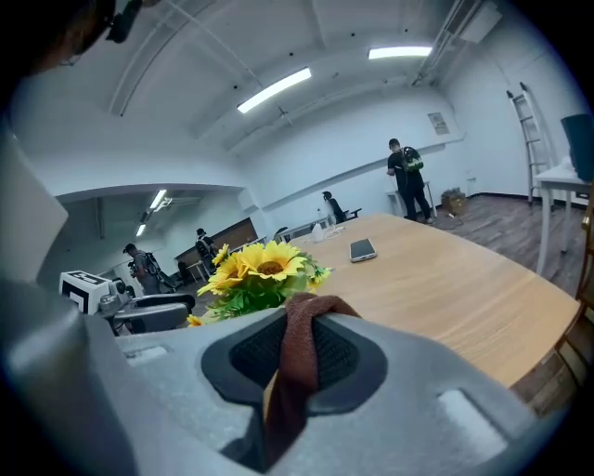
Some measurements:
- what depth is the surface at <211, 146> at
- approximately 2.45 metres
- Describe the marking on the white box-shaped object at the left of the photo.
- It has a bold black-and-white square marking on its side.
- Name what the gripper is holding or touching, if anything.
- A strip of brown cloth
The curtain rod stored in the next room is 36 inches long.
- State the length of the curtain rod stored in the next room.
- 36 inches
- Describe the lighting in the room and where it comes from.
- The room is lit with cool white light from long fluorescent-style fixtures on the ceiling.
